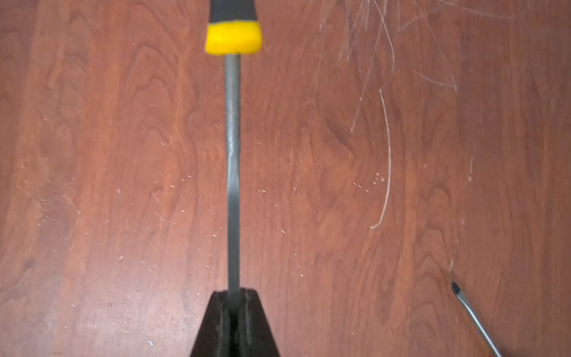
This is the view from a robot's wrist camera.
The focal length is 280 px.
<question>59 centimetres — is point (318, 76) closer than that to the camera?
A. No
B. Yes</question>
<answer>B. Yes</answer>
